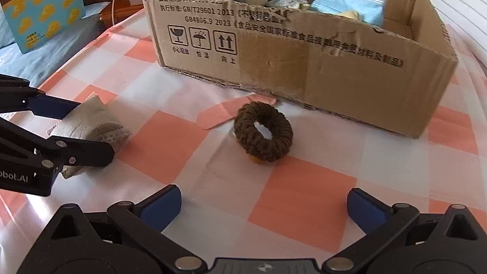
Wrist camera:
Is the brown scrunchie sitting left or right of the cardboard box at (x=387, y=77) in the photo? Left
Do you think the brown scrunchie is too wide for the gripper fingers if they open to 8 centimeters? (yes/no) No
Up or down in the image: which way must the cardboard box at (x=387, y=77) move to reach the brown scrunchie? Down
